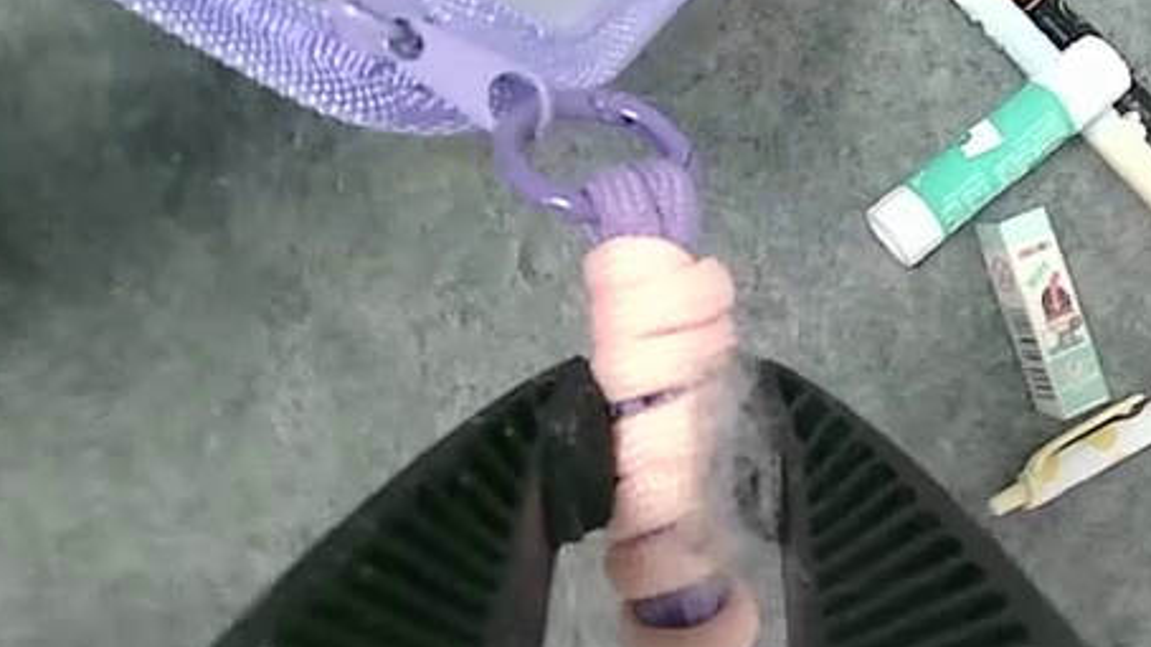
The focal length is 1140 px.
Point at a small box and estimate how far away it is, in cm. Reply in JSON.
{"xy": [1040, 313], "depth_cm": 31.8}
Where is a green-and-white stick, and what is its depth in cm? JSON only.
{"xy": [997, 148], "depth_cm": 30.9}
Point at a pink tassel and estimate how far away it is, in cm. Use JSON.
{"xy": [662, 369], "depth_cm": 12.3}
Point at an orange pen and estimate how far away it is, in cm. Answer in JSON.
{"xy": [1055, 11], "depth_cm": 33.1}
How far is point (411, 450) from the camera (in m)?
0.285
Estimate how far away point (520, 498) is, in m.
0.109
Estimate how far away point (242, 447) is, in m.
0.276
